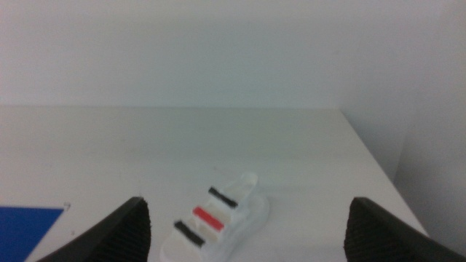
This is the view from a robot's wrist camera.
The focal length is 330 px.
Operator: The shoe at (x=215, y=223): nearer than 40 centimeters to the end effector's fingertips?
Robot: Yes.
